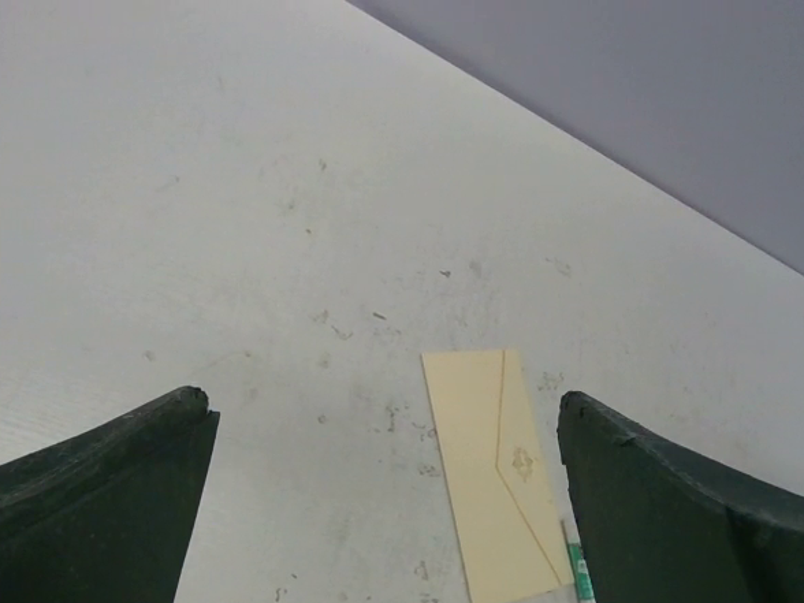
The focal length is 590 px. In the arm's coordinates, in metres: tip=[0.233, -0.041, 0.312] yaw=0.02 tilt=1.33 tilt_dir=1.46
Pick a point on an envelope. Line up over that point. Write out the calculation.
Envelope: at (513, 546)
Where the gripper would land: (189, 521)
Offset right in the picture ≈ 0.269 m
Offset up in the picture ≈ -0.005 m
Picture right, in the arm's axes = (cos(yaw), sin(yaw)) = (cos(0.02), sin(0.02)) = (1.000, 0.020)
Picture up, in the arm's axes = (-sin(yaw), cos(yaw)) = (-0.020, 1.000)
Move = offset right * picture right + offset up * picture up = 0.269 * (1.000, 0.020) + (-0.005) * (-0.020, 1.000) = (0.269, 0.000) m
Target = tip + move = (0.233, -0.041) + (0.269, 0.000) = (0.502, -0.041) m
Distance to move = sqrt(0.269^2 + 0.000^2) = 0.269 m
Lined up to begin with (within 0.02 m)? 0.269 >= 0.02, so no
